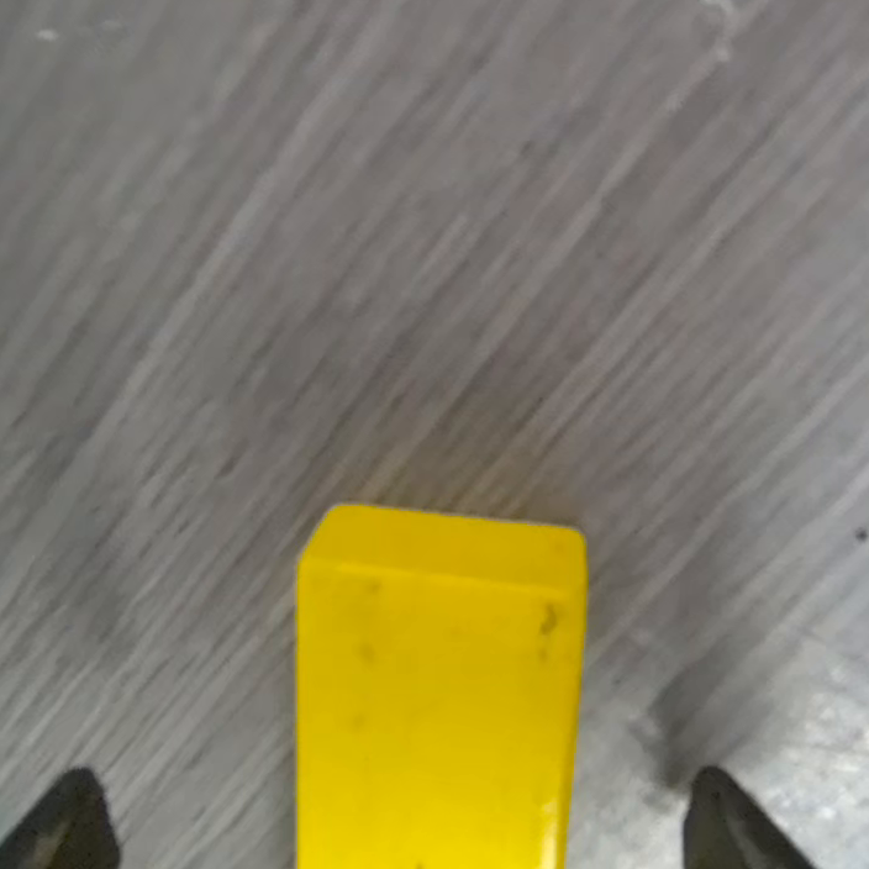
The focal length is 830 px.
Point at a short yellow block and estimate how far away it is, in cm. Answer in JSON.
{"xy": [438, 609], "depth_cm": 8.7}
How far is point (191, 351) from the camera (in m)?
0.103
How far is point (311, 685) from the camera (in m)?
0.091
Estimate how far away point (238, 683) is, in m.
0.111
